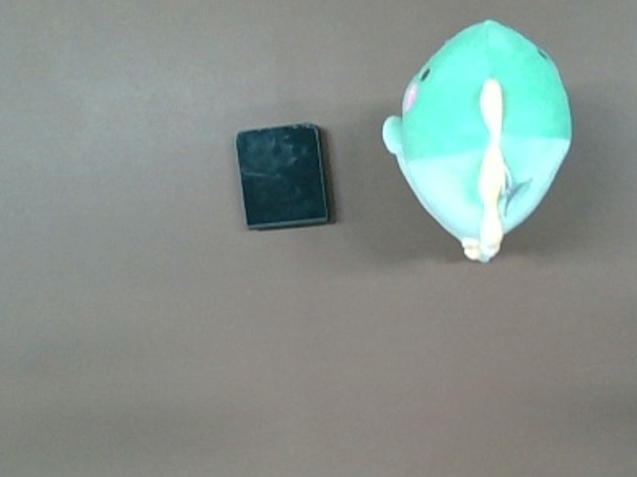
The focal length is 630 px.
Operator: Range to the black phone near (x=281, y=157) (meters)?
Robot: 0.532 m.
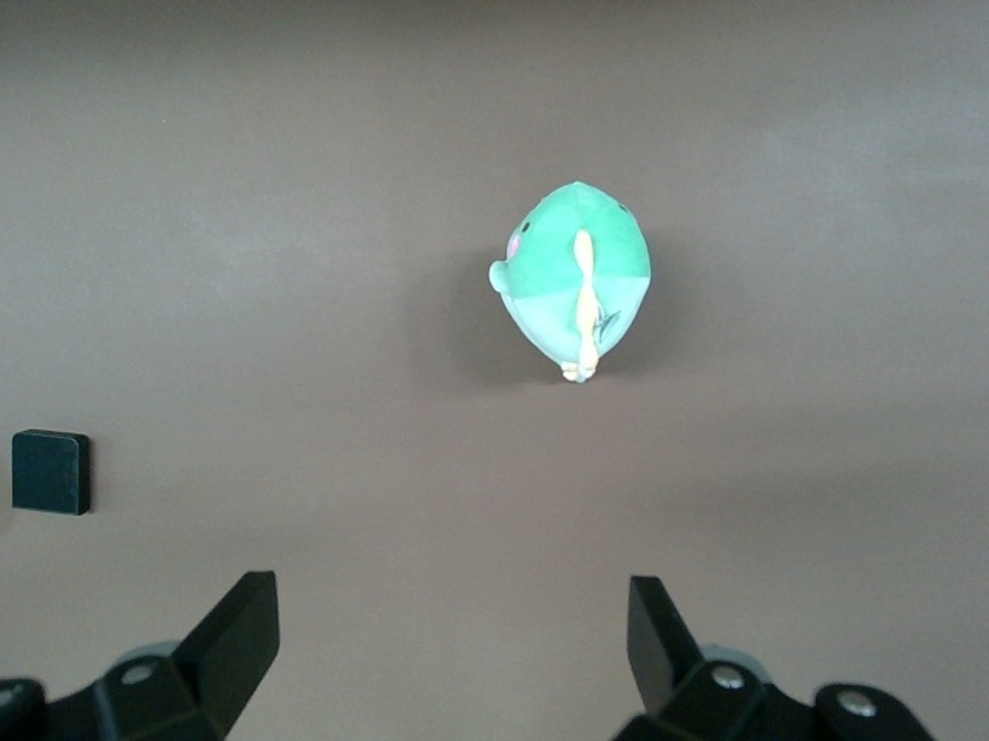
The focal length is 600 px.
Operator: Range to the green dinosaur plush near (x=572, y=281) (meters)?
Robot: 0.401 m.
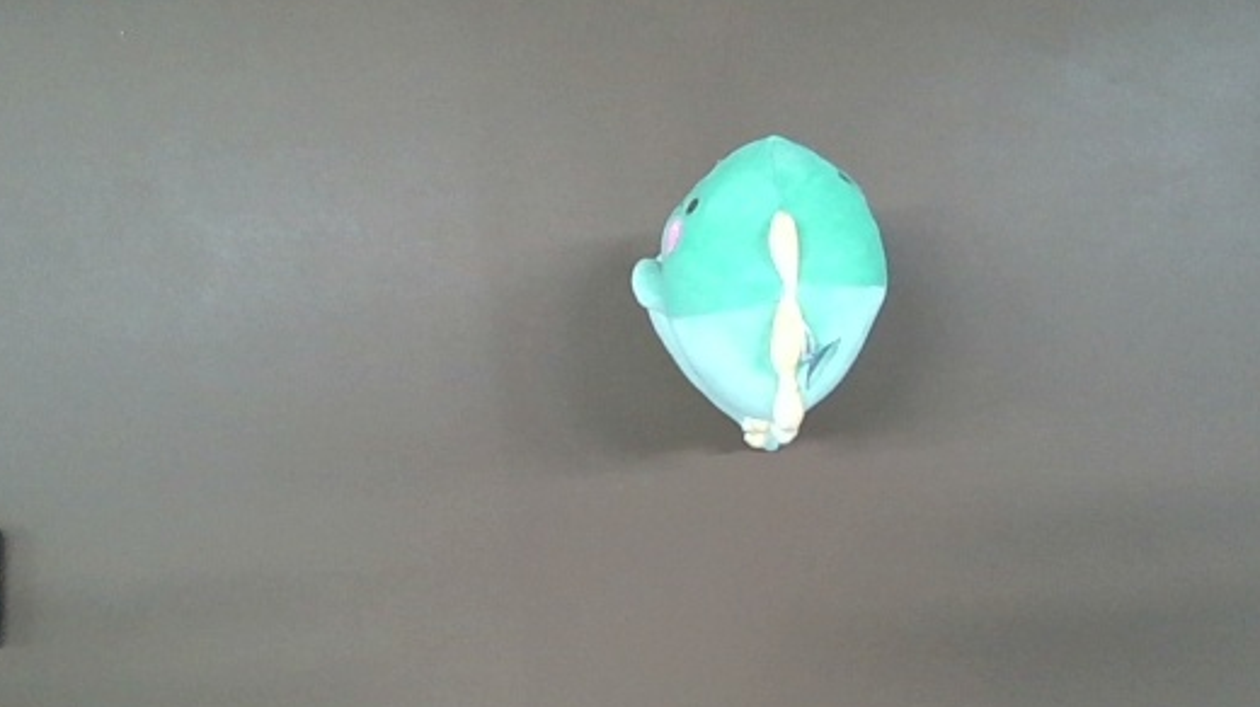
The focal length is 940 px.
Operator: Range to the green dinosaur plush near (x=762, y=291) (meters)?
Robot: 0.401 m.
